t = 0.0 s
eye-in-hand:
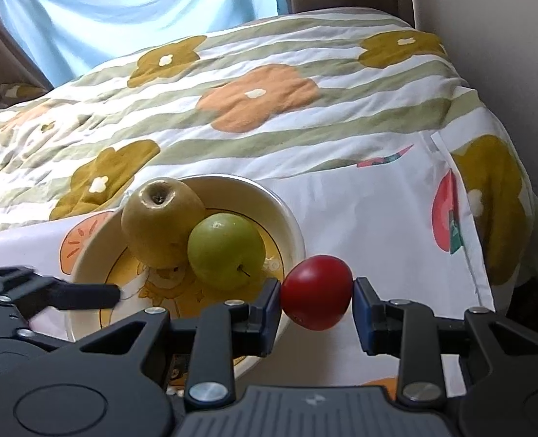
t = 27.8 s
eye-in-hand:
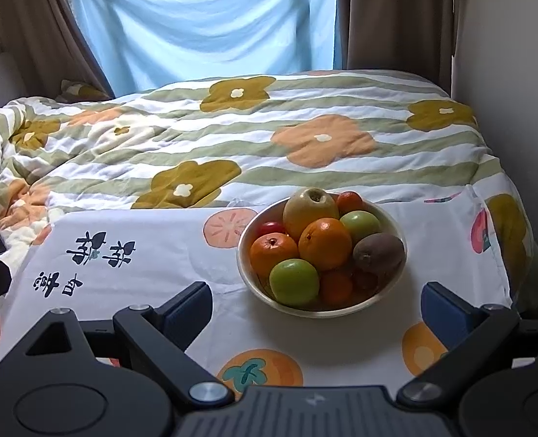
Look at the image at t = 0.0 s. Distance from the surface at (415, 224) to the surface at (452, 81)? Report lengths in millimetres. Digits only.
536
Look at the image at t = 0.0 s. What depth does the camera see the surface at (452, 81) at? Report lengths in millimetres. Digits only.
643
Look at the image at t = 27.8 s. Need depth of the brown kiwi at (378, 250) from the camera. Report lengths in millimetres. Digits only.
372
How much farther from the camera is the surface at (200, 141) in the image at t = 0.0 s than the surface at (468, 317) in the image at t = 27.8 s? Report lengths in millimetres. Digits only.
642
